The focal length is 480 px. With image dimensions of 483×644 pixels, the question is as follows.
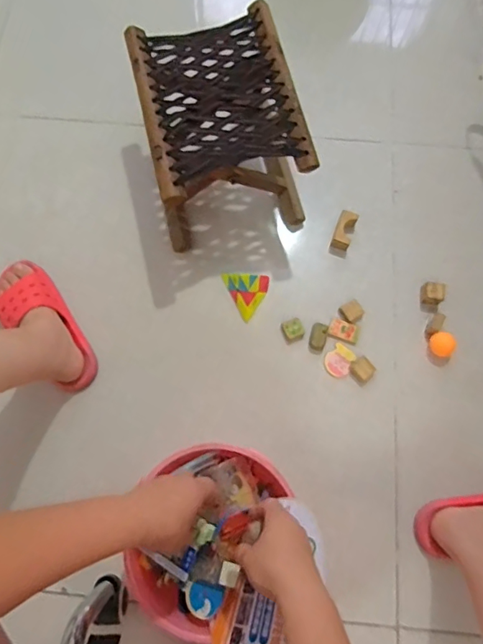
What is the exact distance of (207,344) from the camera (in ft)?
2.681

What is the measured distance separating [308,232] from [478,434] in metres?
0.432

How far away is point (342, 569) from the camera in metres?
0.749

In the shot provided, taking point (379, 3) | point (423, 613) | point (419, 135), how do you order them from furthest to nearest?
point (379, 3) > point (419, 135) > point (423, 613)

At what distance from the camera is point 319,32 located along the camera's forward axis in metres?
1.023

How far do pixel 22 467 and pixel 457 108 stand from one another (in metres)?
1.039

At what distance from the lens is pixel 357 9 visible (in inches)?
41.66

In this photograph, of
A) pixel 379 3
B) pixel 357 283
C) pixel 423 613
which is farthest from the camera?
pixel 379 3

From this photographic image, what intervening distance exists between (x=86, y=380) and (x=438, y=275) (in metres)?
0.635

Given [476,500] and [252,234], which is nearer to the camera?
[476,500]

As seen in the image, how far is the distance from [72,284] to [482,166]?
0.796 m

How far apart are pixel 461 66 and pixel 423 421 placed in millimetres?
740

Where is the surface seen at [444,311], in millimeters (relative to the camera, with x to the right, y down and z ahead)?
(352, -20, 850)

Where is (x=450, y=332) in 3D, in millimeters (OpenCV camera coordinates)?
(347, 17, 812)

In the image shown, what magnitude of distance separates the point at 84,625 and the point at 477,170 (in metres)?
0.965

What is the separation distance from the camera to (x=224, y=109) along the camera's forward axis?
2.335 ft

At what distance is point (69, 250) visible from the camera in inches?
33.65

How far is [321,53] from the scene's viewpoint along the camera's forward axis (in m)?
0.985

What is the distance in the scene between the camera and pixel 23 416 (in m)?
0.773

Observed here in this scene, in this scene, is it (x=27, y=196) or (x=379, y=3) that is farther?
(x=379, y=3)

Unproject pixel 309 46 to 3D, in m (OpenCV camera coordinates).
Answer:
(0.140, -0.573, 0.988)

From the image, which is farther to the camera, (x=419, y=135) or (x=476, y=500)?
(x=419, y=135)

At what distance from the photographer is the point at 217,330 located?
0.821 metres
